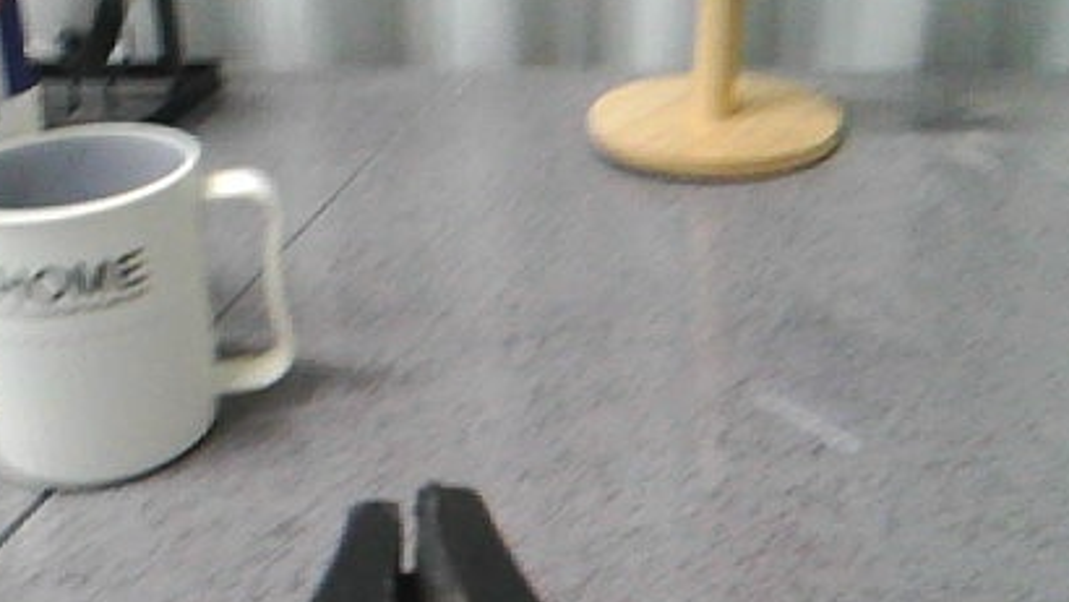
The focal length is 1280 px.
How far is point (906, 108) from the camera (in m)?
0.700
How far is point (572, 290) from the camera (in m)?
0.521
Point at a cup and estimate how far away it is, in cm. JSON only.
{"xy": [69, 233], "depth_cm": 37.6}
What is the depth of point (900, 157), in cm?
63.0
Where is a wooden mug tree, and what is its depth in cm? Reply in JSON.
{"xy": [713, 118], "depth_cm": 65.7}
